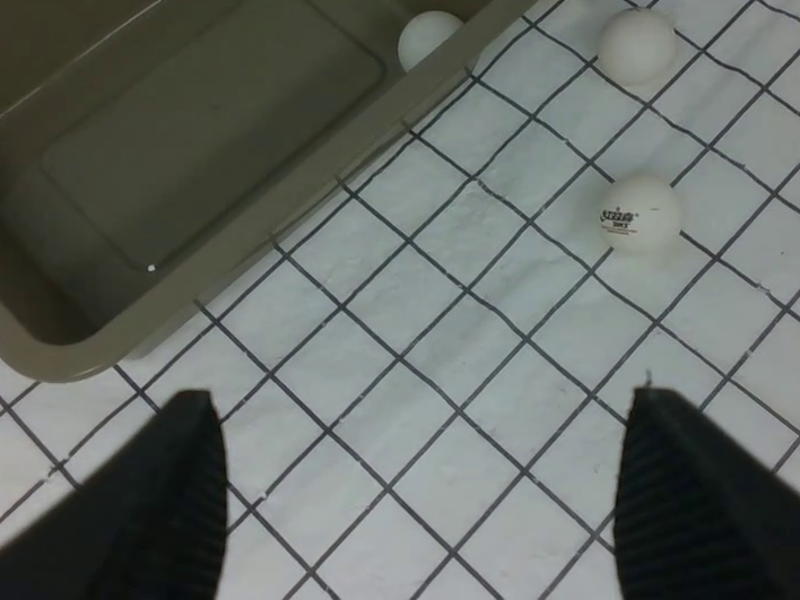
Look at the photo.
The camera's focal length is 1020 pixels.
Is the plain ball at pixel (641, 217) small enough across to fit a 0.61 inches opening? No
